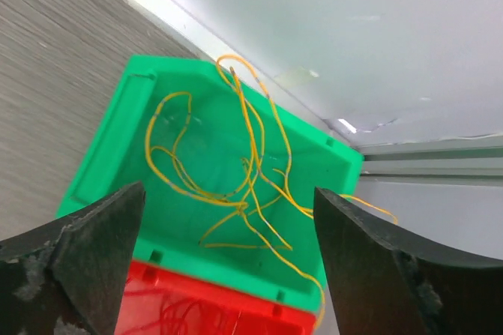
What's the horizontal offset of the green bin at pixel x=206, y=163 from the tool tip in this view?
0.020m to the left
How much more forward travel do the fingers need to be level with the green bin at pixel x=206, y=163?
~0.087m
